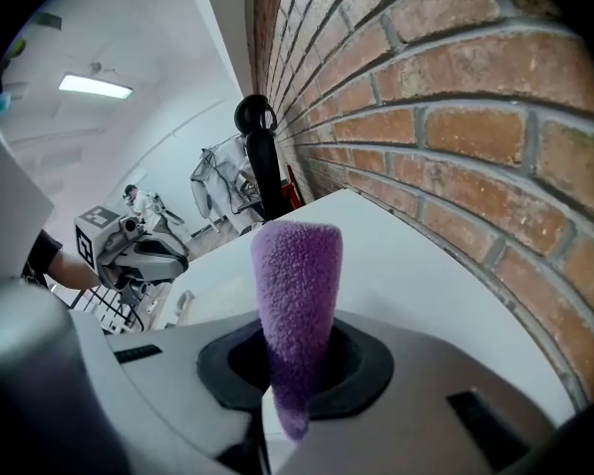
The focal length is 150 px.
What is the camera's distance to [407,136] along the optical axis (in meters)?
0.147

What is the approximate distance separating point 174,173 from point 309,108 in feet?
11.065

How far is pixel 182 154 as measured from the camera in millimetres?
2287

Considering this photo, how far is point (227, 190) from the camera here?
5.665ft

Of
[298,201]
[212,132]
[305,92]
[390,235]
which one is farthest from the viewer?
[212,132]

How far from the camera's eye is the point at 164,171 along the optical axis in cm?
234.8

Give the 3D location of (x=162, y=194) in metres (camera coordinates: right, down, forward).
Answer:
(-2.918, -0.906, 2.579)

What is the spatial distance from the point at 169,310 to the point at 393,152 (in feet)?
1.895

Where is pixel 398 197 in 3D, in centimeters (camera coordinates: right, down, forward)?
(17.5, -6.8, 22.6)

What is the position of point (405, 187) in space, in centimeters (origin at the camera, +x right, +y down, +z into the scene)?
(17.1, -7.8, 20.0)

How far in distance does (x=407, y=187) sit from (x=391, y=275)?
0.136 metres

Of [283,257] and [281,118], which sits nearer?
[283,257]

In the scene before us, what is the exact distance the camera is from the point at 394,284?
171 millimetres

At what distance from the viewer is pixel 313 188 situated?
88.3cm

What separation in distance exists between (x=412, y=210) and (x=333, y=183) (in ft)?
1.134

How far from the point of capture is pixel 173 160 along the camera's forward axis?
2.294 m

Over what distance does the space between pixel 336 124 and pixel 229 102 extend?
3033mm

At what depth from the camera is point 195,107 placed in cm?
188.9

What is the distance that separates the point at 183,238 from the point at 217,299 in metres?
3.929

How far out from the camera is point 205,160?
1.433 meters

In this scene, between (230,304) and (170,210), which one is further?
(170,210)

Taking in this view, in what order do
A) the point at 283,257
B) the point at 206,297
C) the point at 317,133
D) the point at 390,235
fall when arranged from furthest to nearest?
1. the point at 317,133
2. the point at 206,297
3. the point at 390,235
4. the point at 283,257
